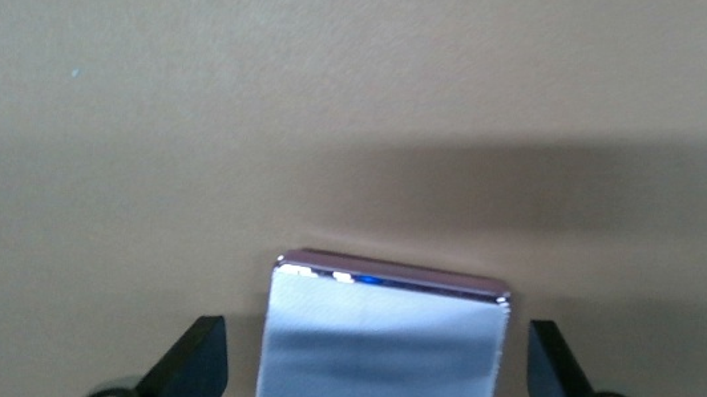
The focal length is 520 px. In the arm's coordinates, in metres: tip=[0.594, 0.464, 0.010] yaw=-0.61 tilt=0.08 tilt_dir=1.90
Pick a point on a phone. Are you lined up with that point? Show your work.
Phone: pixel (380, 369)
Spot straight below the gripper: (382, 332)
Error right in the image ≈ 0.000 m
Error up in the image ≈ -0.010 m
Image right, in the arm's axes = (cos(yaw), sin(yaw)) = (cos(-0.61), sin(-0.61)) = (0.820, -0.573)
Image up, in the arm's axes = (-sin(yaw), cos(yaw)) = (0.573, 0.820)
Move = error right × image right + error up × image up = 0.000 × (0.820, -0.573) + (-0.010) × (0.573, 0.820) = (-0.006, -0.008) m
New position = tip + move = (0.594, 0.464) + (-0.006, -0.008) = (0.588, 0.456) m
Length of the move = √((-0.006)² + (-0.008)²) = 0.010 m
Lined up (within 0.02 m)? 0.010 < 0.02, so yes
